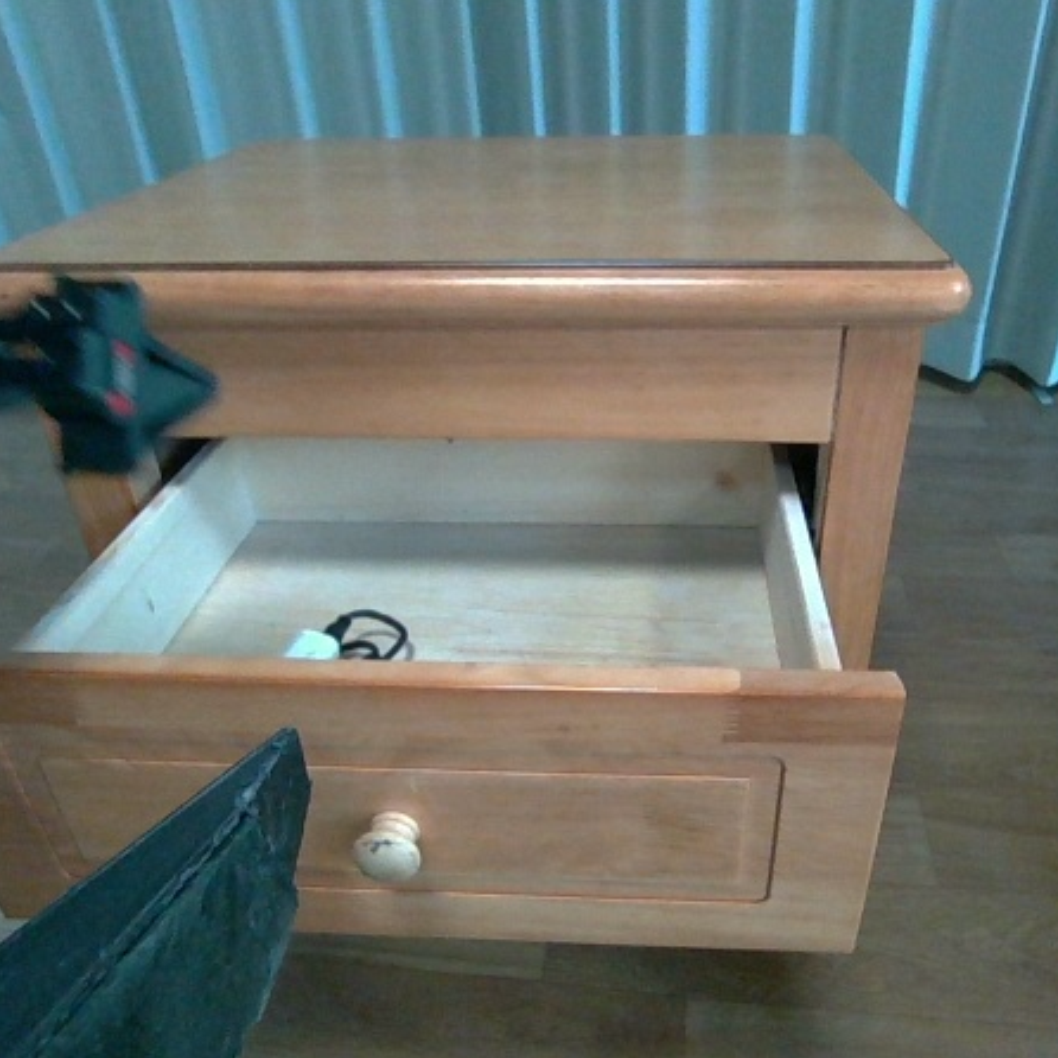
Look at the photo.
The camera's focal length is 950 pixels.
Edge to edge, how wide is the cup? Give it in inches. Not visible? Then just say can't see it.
can't see it
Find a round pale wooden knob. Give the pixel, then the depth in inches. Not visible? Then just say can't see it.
[390, 848], 13.5 inches
